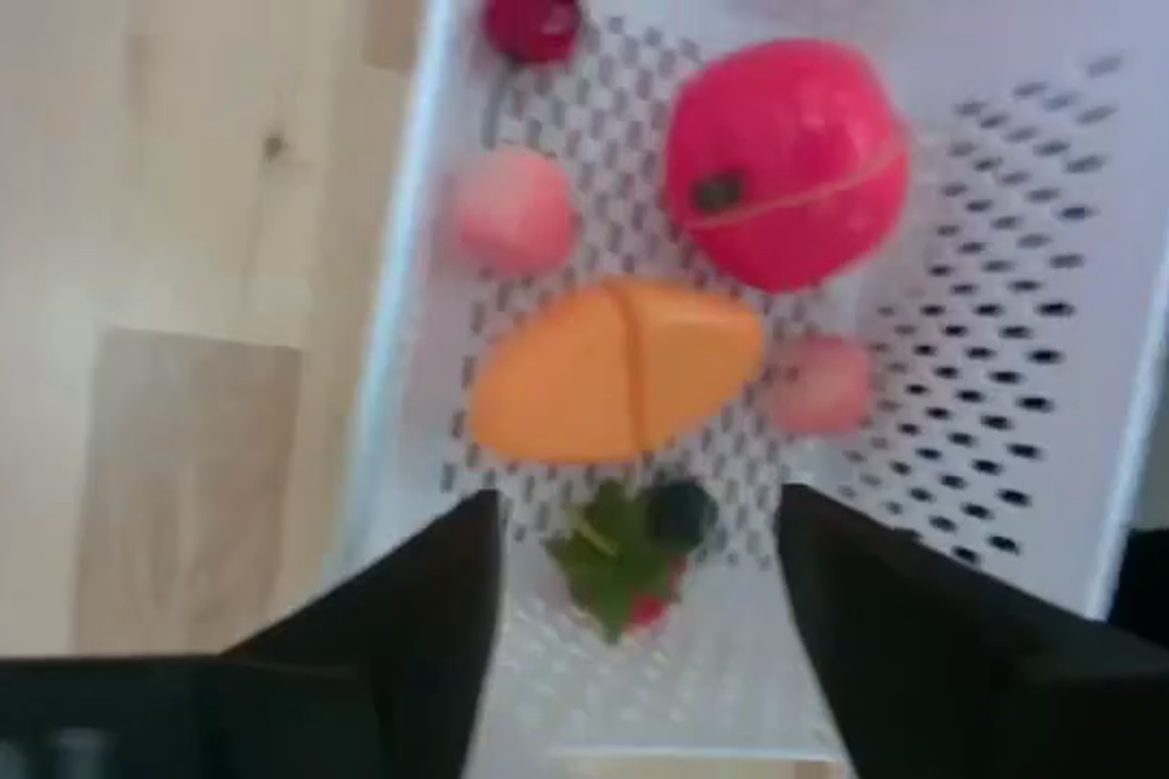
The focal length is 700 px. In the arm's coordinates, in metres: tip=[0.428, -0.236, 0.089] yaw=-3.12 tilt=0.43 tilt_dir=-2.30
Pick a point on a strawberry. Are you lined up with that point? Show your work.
Strawberry: pixel (618, 557)
Where the gripper would land: (546, 470)
Offset right in the picture ≈ 0.025 m
Offset up in the picture ≈ -0.027 m
Picture right, in the arm's axes = (cos(yaw), sin(yaw)) = (cos(-3.12), sin(-3.12)) = (-1.000, -0.022)
Picture up, in the arm's axes = (-sin(yaw), cos(yaw)) = (0.022, -1.000)
Move = offset right · picture right + offset up · picture up = 0.025 · (-1.000, -0.022) + (-0.027) · (0.022, -1.000) = (-0.026, 0.026) m
New position = tip + move = (0.428, -0.236) + (-0.026, 0.026) = (0.402, -0.210) m
Length of the move = √((-0.026)² + 0.026²) = 0.037 m
Lined up (within 0.02 m)? 0.037 ≥ 0.02, so no
